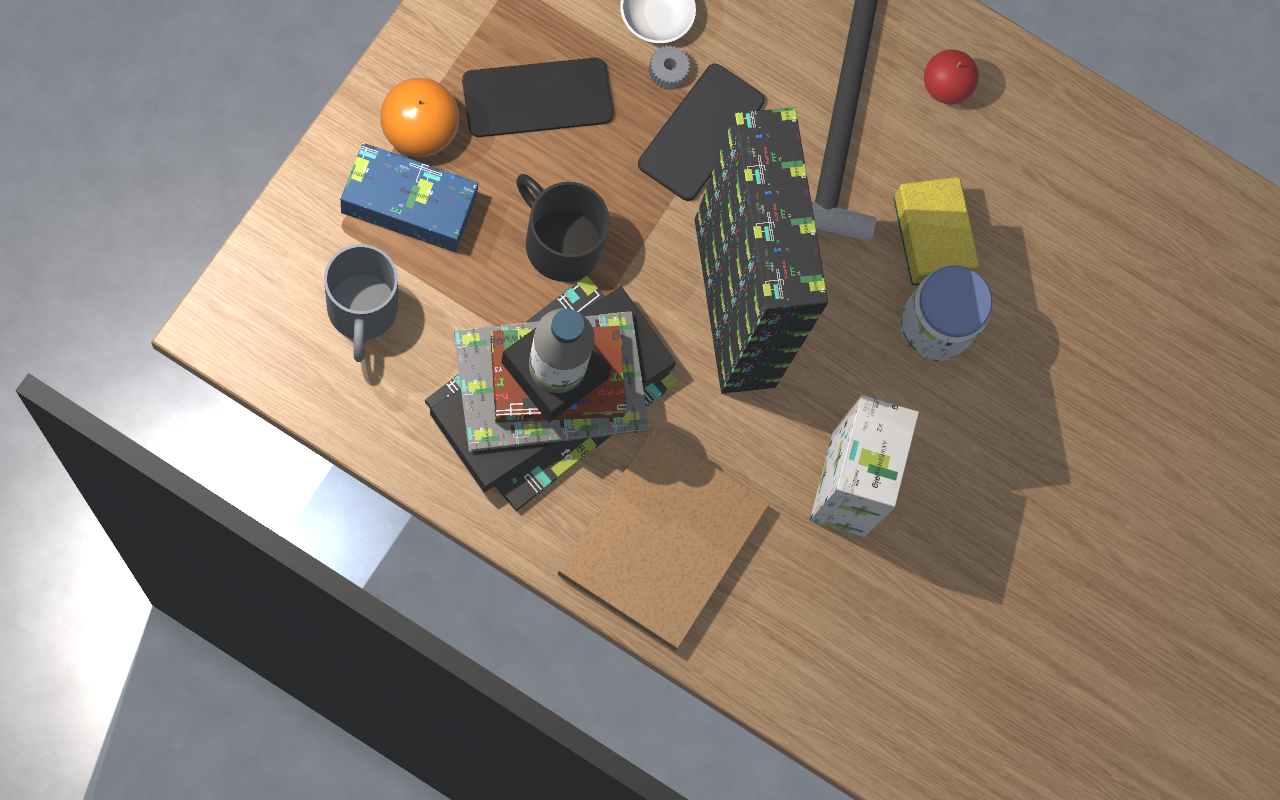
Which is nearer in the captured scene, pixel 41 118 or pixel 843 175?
pixel 843 175

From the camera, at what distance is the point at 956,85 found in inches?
95.49

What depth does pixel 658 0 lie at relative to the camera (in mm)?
2465

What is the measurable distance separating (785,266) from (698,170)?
36.2 centimetres

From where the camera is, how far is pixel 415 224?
232.7cm

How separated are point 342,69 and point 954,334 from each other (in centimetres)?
140.4

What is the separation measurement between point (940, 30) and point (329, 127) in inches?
26.99

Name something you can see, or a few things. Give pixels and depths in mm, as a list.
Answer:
- gear (665, 74): 2425 mm
- phone (698, 132): 2425 mm

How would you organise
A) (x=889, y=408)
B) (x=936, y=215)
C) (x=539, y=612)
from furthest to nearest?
(x=539, y=612), (x=936, y=215), (x=889, y=408)

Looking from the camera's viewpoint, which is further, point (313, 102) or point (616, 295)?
point (313, 102)

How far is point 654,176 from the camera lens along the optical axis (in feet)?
7.897

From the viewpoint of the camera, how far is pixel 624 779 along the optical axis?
200.0 cm

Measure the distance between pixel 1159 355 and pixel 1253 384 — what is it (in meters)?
0.107

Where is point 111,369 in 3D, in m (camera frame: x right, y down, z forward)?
(-0.765, -0.044, 3.239)

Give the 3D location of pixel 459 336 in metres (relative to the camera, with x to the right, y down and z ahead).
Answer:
(-0.185, -0.065, 2.294)

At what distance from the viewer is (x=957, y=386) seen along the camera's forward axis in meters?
2.391

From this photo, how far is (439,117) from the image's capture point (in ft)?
7.650

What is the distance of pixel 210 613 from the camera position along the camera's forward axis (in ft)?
9.140
